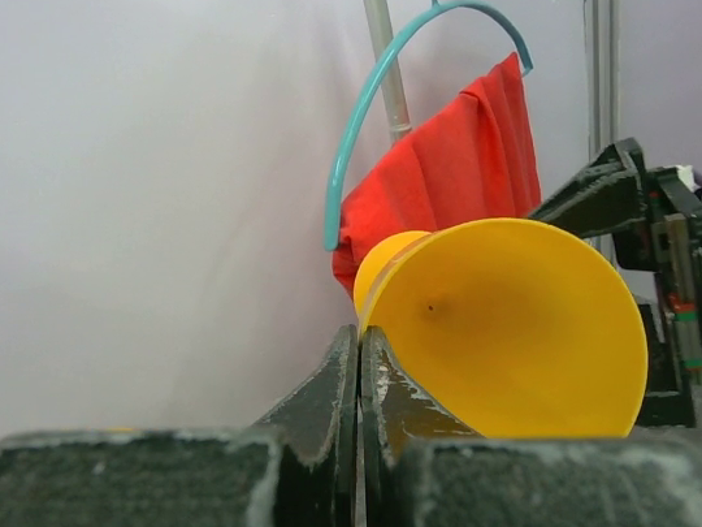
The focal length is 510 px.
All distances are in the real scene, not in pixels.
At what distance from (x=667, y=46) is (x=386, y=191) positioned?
519mm

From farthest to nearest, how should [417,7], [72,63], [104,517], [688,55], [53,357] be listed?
[688,55] > [417,7] > [53,357] > [72,63] > [104,517]

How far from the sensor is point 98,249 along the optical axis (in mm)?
480

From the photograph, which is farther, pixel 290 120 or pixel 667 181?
pixel 290 120

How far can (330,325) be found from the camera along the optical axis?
61.1cm

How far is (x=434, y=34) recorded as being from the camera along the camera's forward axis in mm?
577

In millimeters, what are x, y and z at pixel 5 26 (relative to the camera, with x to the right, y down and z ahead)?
(-269, -184, 404)

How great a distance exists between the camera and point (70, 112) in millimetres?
439

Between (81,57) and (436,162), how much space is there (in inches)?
12.17

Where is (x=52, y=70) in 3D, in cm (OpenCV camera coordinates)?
(-24.5, -15.8, 42.5)

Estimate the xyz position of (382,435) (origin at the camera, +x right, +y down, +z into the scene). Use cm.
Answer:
(0.5, 2.5, 7.4)

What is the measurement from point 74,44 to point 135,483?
49.0 centimetres

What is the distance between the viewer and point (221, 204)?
517 mm

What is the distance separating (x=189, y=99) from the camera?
47.6cm

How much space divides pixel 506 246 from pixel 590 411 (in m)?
0.057

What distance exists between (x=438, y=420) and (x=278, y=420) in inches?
1.01

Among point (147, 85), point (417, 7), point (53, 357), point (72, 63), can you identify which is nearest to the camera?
point (72, 63)

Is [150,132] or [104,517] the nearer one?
[104,517]

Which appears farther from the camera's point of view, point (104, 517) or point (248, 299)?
point (248, 299)

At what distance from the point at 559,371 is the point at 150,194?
422mm

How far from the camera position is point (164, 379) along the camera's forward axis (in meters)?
0.544

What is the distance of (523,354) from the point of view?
182 millimetres

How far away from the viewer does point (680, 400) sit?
219 mm
